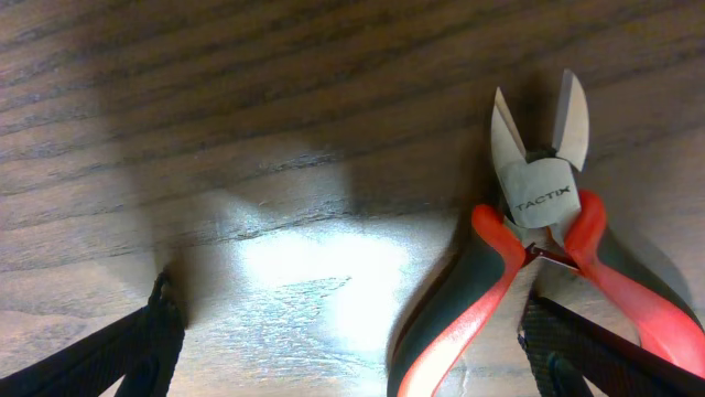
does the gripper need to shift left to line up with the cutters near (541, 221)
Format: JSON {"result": false}
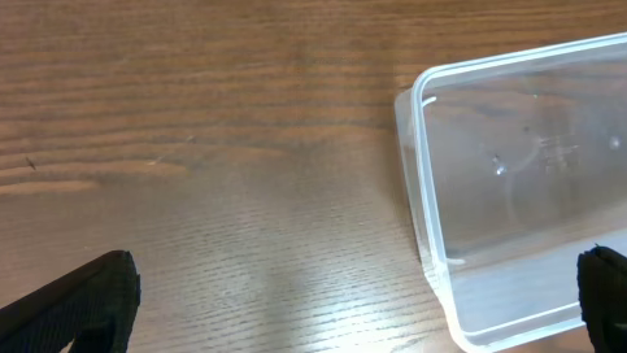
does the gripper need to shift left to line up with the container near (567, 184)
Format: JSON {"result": false}
